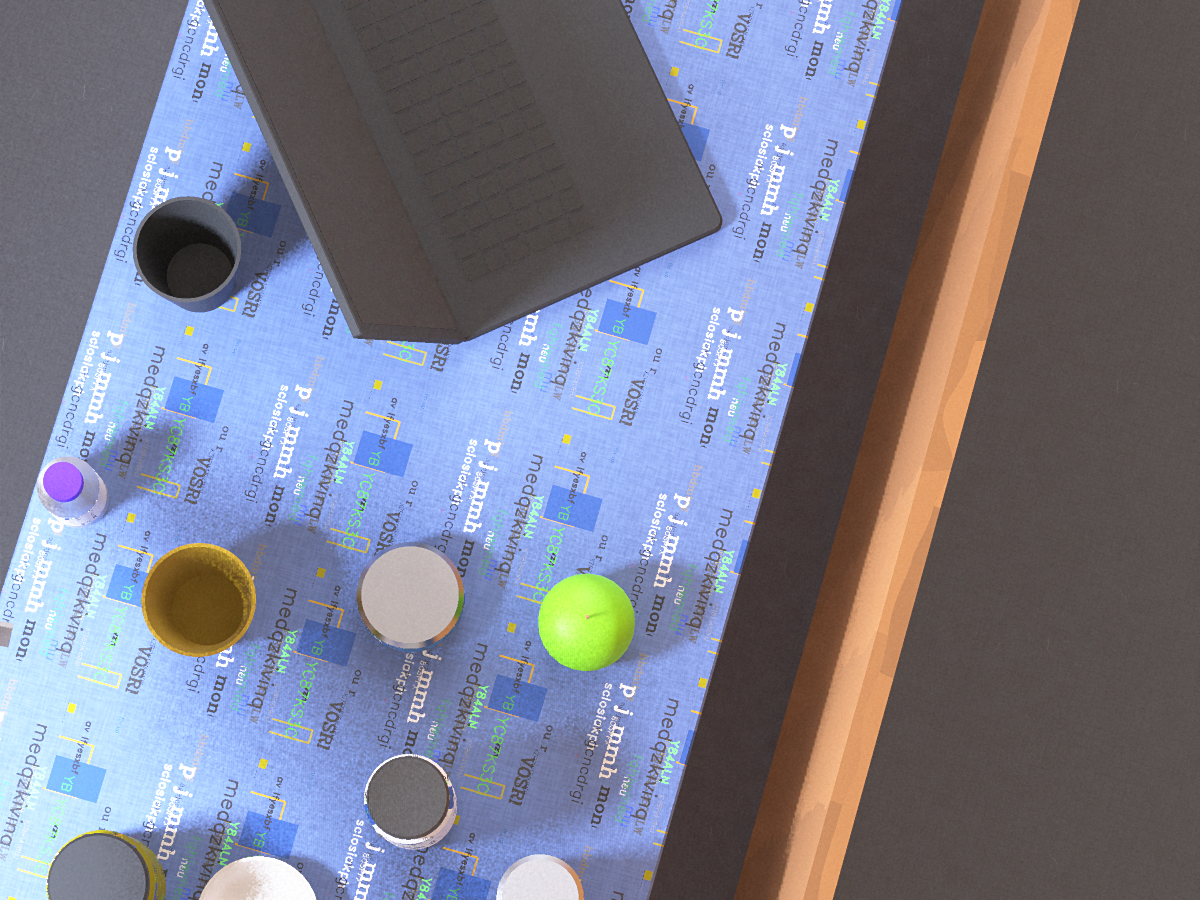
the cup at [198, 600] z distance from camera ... 9.2 ft
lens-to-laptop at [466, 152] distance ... 9.3 ft
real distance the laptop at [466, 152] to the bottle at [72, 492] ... 1.4 ft
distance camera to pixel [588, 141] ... 9.4 ft
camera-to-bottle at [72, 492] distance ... 8.9 ft
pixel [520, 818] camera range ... 9.1 ft
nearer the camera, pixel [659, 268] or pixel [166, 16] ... pixel [659, 268]
